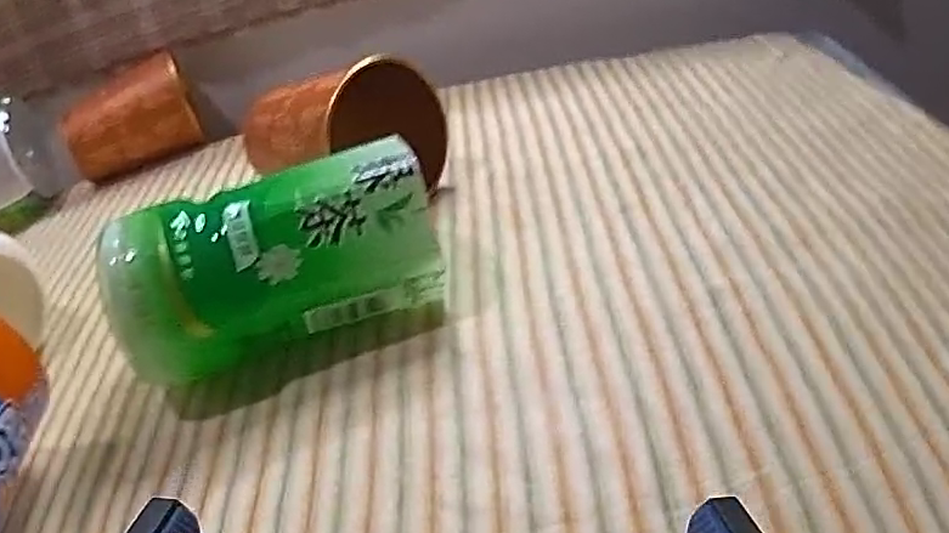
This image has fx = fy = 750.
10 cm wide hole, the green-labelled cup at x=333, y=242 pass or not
yes
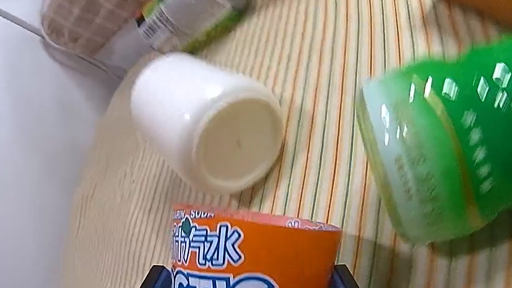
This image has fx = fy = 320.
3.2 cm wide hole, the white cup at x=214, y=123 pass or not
no
